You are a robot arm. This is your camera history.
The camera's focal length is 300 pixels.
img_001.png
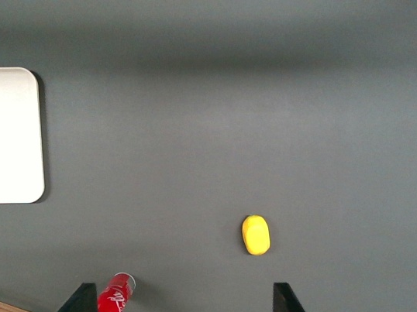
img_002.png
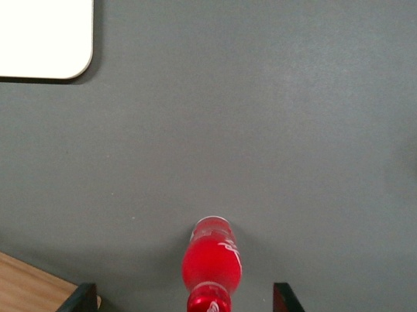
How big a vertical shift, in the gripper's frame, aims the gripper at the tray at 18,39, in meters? 0.199 up
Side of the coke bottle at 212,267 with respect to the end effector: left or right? right
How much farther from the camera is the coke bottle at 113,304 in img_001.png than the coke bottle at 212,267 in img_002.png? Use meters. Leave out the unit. 0.290
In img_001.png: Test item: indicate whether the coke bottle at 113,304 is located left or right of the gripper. left
